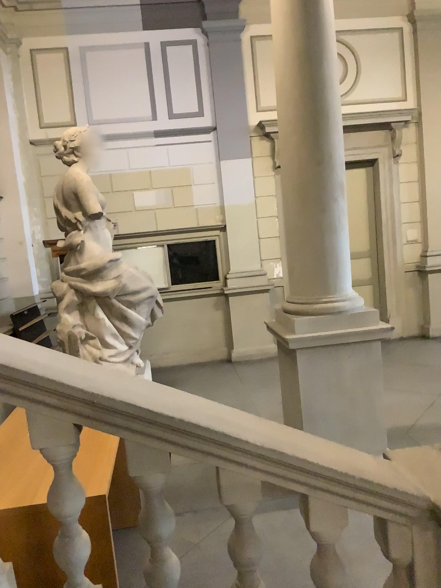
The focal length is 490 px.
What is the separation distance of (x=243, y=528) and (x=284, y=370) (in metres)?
2.44

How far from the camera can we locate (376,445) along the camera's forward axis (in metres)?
4.18

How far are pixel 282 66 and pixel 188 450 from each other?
3.38m

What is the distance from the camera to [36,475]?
244cm

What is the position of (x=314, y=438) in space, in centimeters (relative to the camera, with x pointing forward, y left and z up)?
(161, -31, -48)

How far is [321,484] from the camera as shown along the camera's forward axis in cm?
153

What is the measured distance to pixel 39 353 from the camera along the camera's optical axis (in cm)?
150

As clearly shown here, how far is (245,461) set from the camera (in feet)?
4.90

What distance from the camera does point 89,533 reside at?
6.84ft

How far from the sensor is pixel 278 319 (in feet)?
13.3

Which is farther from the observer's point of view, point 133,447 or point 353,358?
point 353,358

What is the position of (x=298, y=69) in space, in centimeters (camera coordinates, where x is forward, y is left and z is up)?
(388, -61, 177)

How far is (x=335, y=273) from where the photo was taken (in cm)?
406

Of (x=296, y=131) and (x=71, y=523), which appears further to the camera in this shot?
(x=296, y=131)

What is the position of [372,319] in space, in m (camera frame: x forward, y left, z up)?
(4.05, -1.25, -0.22)

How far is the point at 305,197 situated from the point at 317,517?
2.87 meters

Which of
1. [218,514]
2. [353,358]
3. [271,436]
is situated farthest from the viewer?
[353,358]

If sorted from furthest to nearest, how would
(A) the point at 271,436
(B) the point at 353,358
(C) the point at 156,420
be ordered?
1. (B) the point at 353,358
2. (A) the point at 271,436
3. (C) the point at 156,420

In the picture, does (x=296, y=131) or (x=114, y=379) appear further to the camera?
(x=296, y=131)

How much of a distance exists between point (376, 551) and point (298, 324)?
5.70 feet

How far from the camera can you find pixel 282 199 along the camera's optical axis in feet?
13.3

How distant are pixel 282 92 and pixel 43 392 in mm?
3316

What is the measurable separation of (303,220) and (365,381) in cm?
144
